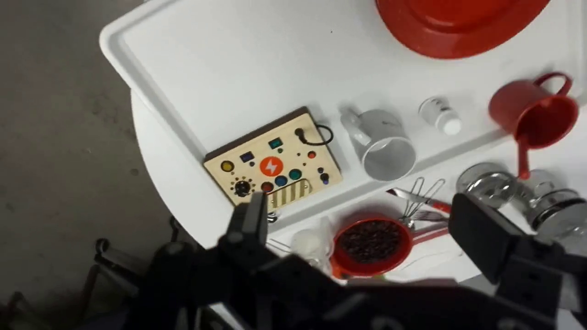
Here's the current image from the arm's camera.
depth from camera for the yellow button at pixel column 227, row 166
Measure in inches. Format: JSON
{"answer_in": 22.4}
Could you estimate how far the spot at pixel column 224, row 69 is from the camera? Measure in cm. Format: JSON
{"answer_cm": 50.5}
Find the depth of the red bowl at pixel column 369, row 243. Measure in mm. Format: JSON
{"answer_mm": 676}
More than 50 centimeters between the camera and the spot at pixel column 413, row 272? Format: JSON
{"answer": true}
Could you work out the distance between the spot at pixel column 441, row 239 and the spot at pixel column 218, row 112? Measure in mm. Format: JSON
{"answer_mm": 536}
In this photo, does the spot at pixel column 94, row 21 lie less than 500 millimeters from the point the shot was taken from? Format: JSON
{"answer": false}
